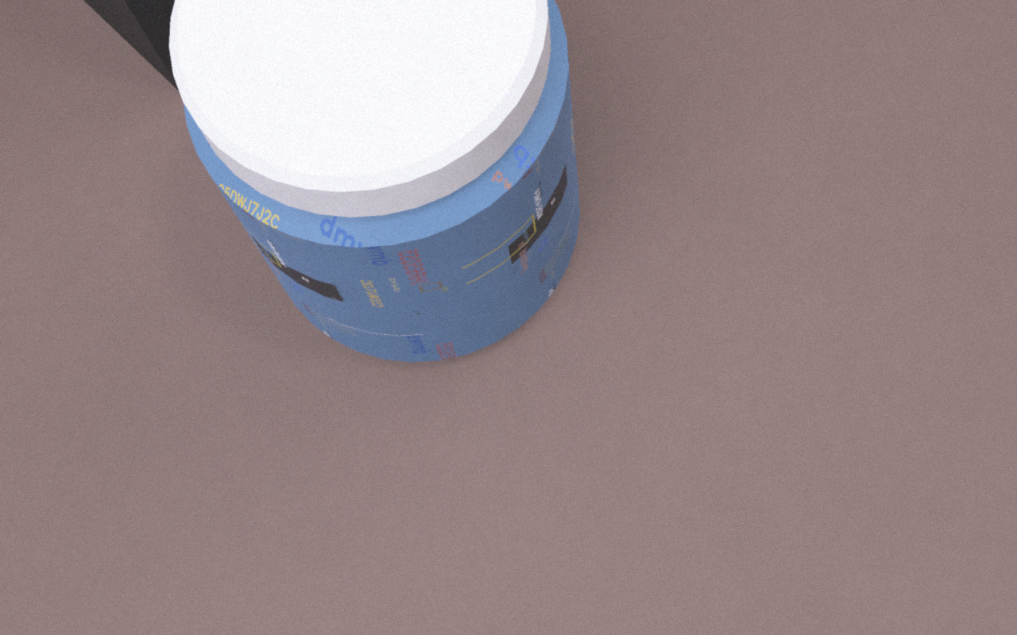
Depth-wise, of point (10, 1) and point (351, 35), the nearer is point (351, 35).
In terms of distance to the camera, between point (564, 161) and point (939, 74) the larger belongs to point (939, 74).
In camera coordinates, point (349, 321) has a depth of 12 inches.
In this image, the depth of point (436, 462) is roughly 13 inches.
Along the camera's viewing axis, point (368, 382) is 13 inches out.
